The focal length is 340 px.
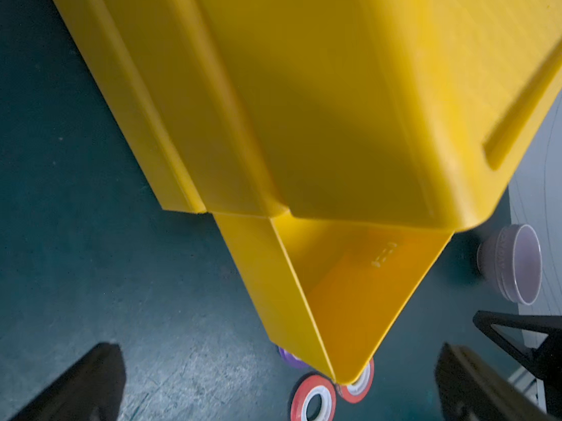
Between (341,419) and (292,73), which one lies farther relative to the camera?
(341,419)

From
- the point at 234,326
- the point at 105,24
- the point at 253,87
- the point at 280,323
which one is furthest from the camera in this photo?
the point at 234,326

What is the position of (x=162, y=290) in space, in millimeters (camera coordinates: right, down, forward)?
(-87, 54, 257)

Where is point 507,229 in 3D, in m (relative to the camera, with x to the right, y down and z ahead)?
(0.351, 0.025, 0.528)

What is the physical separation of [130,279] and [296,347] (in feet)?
0.408

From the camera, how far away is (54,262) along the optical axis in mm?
217

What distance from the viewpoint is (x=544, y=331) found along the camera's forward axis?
0.335 m

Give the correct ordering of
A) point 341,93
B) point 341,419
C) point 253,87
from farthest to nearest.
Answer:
point 341,419
point 253,87
point 341,93

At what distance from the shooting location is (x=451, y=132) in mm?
75

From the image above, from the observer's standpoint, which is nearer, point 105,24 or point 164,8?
point 164,8

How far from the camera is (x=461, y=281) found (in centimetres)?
52.9

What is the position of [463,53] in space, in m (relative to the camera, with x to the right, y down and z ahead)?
(0.047, -0.038, 0.084)

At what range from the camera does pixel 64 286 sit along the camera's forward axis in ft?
0.724

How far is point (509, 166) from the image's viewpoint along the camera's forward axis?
9.1cm

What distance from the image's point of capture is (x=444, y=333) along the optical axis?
499mm

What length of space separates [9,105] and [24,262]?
8.8 centimetres

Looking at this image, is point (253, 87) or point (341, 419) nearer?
point (253, 87)

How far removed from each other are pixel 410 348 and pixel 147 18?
17.67 inches

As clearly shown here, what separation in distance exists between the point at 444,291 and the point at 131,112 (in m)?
0.471

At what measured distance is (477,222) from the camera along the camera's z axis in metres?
0.081

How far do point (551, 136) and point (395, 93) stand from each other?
74.3 centimetres

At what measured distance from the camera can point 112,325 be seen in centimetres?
23.8

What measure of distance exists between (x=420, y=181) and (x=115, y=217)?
0.213 metres
